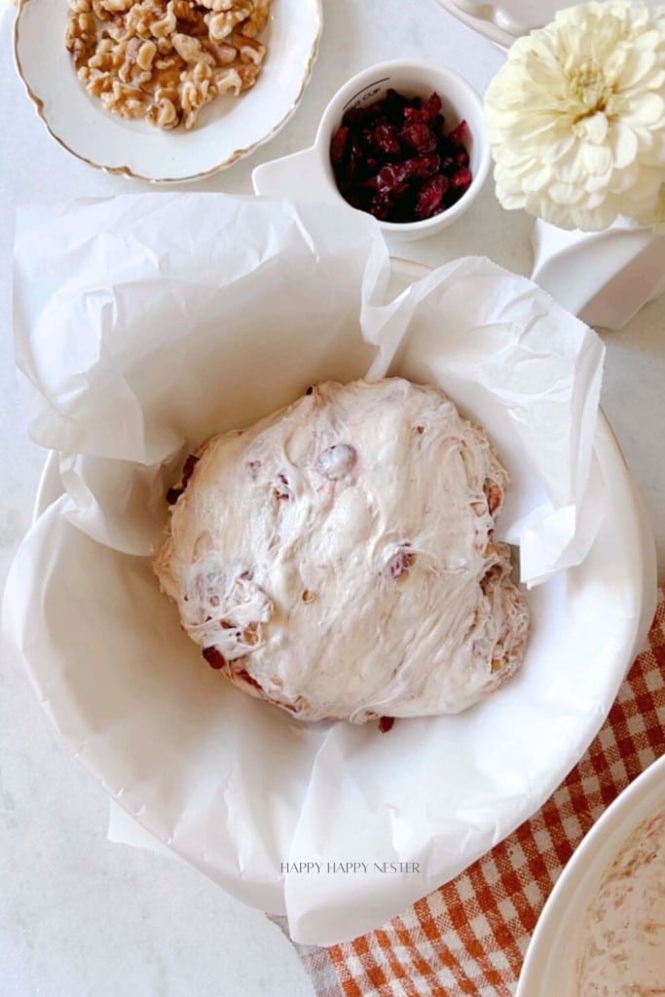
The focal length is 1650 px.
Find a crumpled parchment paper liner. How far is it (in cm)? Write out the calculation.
Pixel: (225, 361)
Endpoints: (177, 194), (405, 905)
Size in the image = √((405 - 177)² + (905 - 194)²) = 747 px
True size ≈ 33.5 cm
Depth = focal length · true size / size in the image = 1650 · 33.5 / 747 = 74.0 cm
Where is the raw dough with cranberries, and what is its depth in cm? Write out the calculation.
Pixel: (350, 557)
Endpoints: (182, 489), (527, 629)
Size in the image = √((527 - 182)² + (629 - 489)²) = 372 px
True size ≈ 17.2 cm
Depth = focal length · true size / size in the image = 1650 · 17.2 / 372 = 76.3 cm
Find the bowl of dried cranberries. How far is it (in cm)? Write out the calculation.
Pixel: (391, 149)
Endpoints: (254, 182), (482, 127)
Size in the image = √((482 - 254)² + (182 - 127)²) = 235 px
True size ≈ 11.6 cm
Depth = focal length · true size / size in the image = 1650 · 11.6 / 235 = 81.4 cm
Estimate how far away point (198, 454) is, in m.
0.819
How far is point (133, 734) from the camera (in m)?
0.746
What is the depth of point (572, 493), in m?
0.717
